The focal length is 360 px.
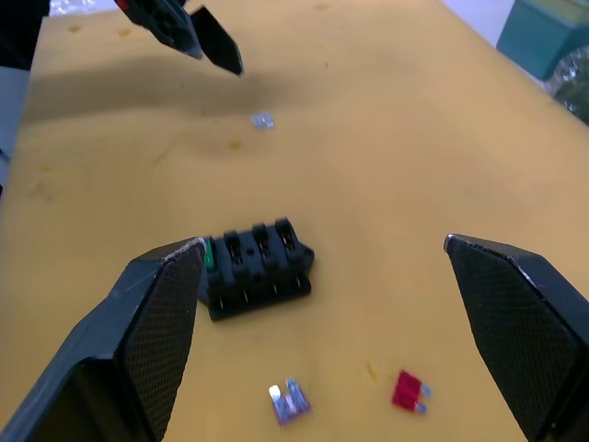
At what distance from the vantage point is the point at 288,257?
21.0 cm

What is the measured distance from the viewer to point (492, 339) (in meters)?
0.082

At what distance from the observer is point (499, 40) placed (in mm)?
433

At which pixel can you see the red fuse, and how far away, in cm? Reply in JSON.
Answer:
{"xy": [405, 391], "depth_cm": 19.0}

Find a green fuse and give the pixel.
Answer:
(209,256)

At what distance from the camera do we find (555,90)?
0.359m

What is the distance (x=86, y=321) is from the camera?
0.061 m

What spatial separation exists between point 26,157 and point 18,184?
1.23 inches

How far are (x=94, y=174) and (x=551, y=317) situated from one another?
30.3cm

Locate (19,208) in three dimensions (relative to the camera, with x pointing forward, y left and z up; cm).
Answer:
(25.9, 20.2, 0.8)

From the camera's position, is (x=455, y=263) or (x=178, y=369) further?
(x=455, y=263)

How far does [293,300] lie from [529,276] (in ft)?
0.538

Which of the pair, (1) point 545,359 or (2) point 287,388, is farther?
(2) point 287,388

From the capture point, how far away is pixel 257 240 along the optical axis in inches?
8.73

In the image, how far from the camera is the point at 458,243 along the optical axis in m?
0.098

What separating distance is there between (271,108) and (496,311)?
0.948 feet

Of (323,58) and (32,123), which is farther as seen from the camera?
(323,58)

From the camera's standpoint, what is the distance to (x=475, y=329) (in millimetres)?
91

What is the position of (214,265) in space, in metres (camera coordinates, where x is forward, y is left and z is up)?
(0.205, 0.046, -0.026)
